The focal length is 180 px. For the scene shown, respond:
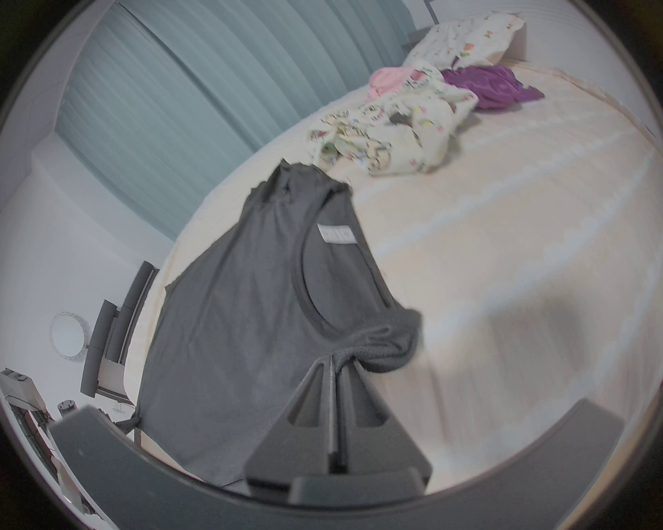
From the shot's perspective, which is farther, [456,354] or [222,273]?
[222,273]

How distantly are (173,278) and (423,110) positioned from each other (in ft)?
2.467

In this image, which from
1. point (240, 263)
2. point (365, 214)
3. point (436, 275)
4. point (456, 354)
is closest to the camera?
point (456, 354)

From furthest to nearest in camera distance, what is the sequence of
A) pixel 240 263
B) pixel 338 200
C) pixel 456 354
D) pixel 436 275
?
pixel 240 263 > pixel 338 200 > pixel 436 275 > pixel 456 354

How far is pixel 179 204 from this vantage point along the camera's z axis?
5.161 feet

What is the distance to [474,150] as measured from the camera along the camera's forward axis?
0.147 m

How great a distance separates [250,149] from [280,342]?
167.1 centimetres

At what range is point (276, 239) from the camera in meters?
0.232

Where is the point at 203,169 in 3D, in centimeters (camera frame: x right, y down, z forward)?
(-120.2, -90.0, 133.6)

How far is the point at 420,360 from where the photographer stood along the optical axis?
0.093 metres

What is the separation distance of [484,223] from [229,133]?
174.5cm

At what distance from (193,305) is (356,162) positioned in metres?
0.363

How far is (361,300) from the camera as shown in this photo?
0.433 feet

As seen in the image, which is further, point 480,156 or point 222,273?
point 222,273

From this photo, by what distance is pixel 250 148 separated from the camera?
126.7cm

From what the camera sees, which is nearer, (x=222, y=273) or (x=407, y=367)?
(x=407, y=367)

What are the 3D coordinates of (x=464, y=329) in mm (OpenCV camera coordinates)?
(80, 38, 88)

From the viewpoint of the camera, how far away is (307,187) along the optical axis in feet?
0.839

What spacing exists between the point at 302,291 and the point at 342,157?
24.5cm

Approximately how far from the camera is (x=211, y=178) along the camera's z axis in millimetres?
1423

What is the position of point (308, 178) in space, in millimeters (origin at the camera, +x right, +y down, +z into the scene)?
(-35, -136, 262)

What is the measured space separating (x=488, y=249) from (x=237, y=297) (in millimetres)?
262

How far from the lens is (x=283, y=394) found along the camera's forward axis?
11.8 centimetres
